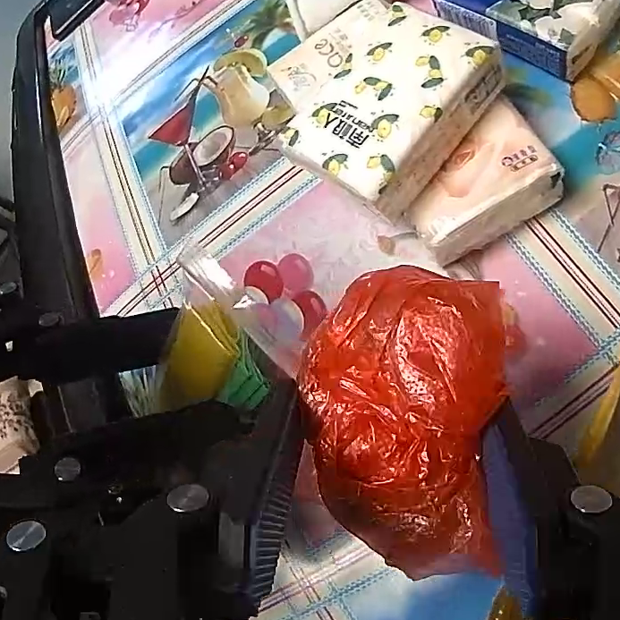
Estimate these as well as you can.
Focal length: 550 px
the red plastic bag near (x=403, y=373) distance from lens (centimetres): 10.2
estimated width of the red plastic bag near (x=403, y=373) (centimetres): 3.5
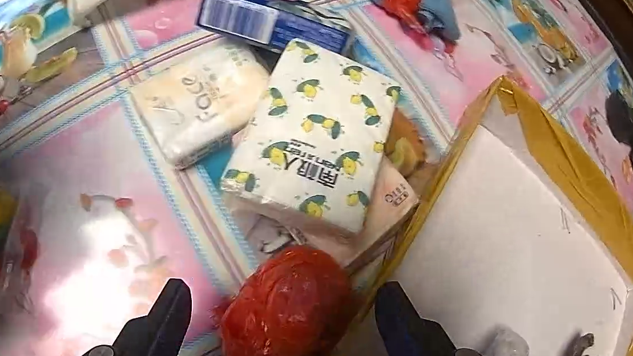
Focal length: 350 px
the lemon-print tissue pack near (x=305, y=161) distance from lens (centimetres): 12.5
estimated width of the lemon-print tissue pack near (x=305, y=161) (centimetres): 5.0
